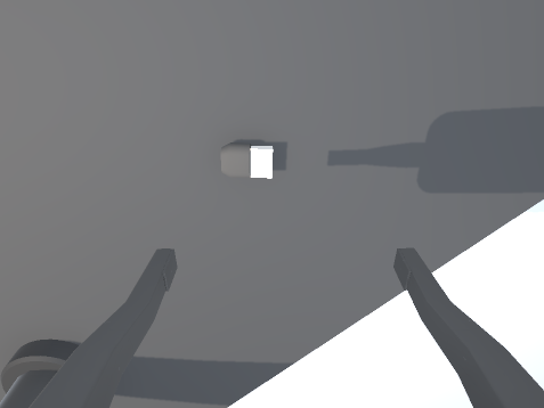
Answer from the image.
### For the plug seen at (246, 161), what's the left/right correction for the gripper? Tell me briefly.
Probably 0.9 inches left.

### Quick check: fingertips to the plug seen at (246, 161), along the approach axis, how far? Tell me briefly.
Still 3.5 inches.

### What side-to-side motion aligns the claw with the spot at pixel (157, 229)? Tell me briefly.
About 3.8 inches left.

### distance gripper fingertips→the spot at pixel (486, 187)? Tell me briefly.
roughly 7.3 inches

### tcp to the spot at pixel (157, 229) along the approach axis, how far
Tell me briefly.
Estimated 3.9 inches.

